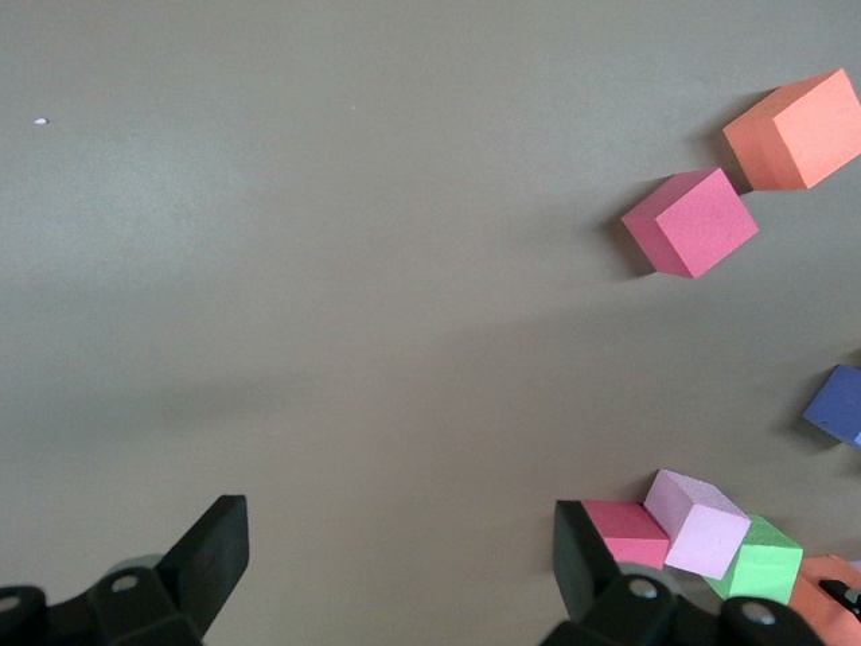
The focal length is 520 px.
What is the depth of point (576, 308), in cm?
45.7
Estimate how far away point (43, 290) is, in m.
0.418
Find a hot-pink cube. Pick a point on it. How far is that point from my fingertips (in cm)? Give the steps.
Where the fingertips would meet: pixel (401, 526), depth ~ 16.4 cm
Hot-pink cube: pixel (690, 222), depth ~ 38.7 cm
Forward = object depth - fingertip depth = 38.7 - 16.4 = 22.3 cm
Right of the fingertips ~ 20.2 cm
Down from the fingertips ~ -14.1 cm
Total distance = sqrt(forward**2 + right**2 + down**2) = sqrt(22.3**2 + 20.2**2 + (-14.1)**2) = 33.2 cm
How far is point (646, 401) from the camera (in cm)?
48.3
